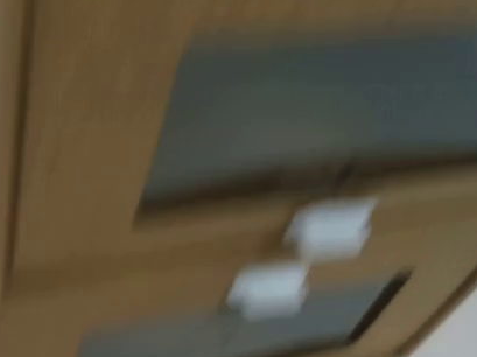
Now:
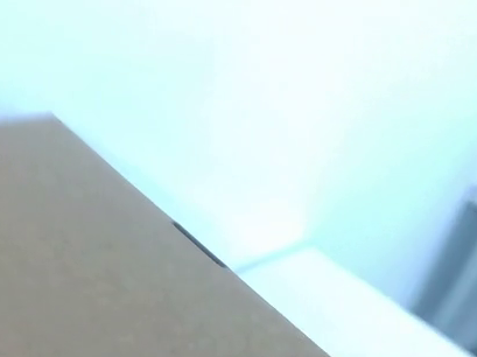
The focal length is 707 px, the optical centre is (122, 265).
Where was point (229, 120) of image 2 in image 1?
out of view
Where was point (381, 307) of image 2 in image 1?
out of view
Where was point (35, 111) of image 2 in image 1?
out of view
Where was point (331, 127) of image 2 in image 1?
out of view
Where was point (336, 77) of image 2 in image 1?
out of view
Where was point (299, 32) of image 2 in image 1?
out of view
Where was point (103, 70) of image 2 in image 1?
out of view
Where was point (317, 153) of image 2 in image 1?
out of view
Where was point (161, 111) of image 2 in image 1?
out of view
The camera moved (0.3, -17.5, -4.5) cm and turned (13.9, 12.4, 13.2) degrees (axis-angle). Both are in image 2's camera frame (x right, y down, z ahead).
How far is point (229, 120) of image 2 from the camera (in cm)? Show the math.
Same point in image 1: out of view, so can't triangulate
Depth ≈ 74.2 cm
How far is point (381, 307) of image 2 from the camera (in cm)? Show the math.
Same point in image 1: out of view, so can't triangulate
Depth ≈ 84.9 cm
